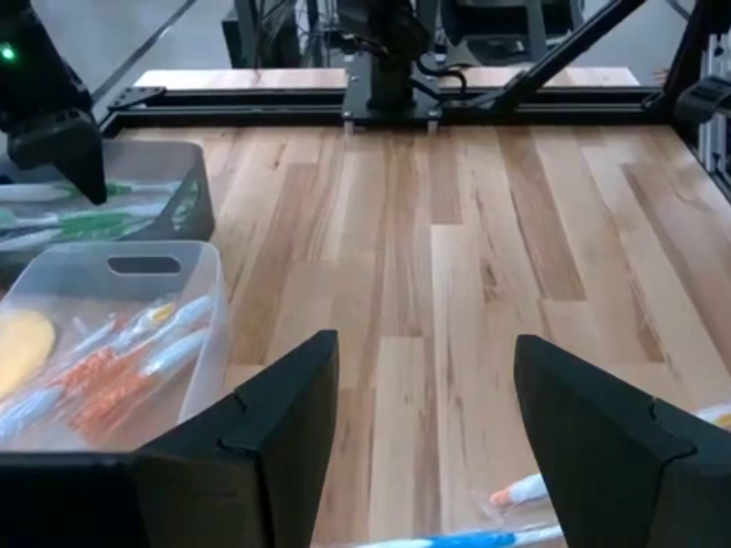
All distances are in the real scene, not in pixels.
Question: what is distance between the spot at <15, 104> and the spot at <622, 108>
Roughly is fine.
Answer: The actual distance between the spot at <15, 104> and the spot at <622, 108> is close to 650 millimetres.

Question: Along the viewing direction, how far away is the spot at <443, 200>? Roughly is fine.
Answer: From where the picture was taken, the spot at <443, 200> is about 532 millimetres away.

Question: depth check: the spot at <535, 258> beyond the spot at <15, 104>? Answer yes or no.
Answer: yes

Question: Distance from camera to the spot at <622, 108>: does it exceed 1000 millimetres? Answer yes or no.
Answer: no

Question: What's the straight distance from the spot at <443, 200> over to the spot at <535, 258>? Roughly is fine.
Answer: In the real scene, the spot at <443, 200> and the spot at <535, 258> are separated by 124 millimetres, point to point.

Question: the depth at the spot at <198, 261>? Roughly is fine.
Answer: The camera sees the spot at <198, 261> at a depth of 376 millimetres.

